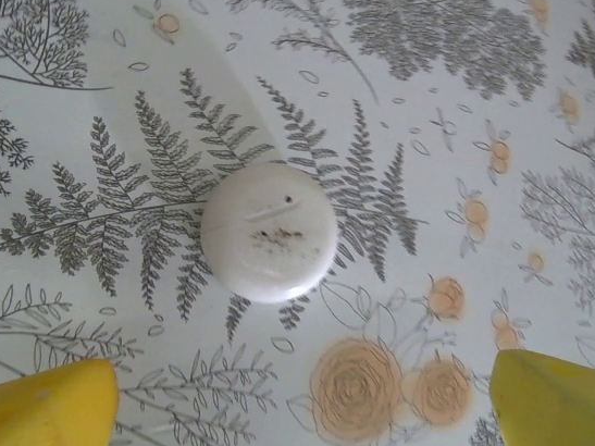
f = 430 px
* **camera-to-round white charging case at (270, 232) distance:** 14.2 cm
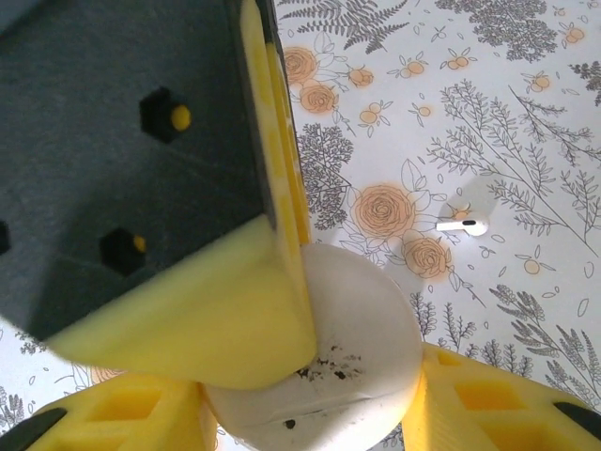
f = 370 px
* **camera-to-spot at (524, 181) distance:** 25.0 cm
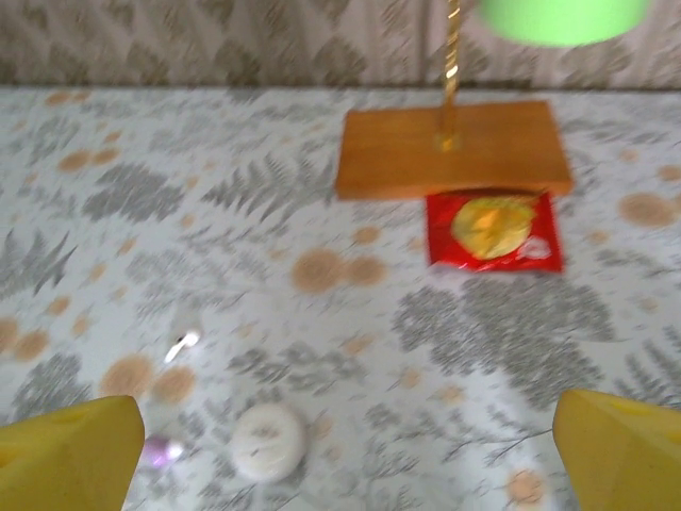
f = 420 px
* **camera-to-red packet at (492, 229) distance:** 33.6 cm
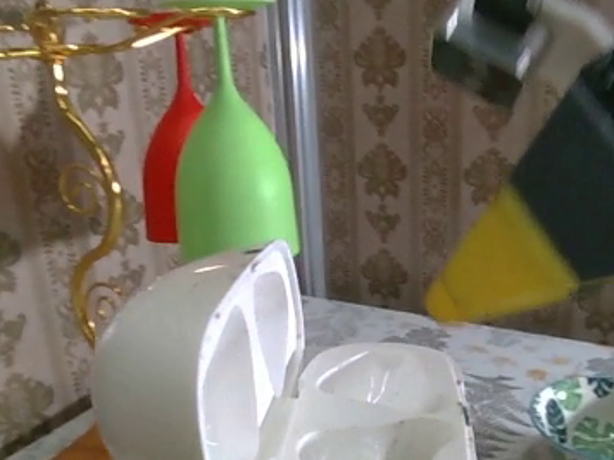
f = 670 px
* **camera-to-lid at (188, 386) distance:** 5.9 cm
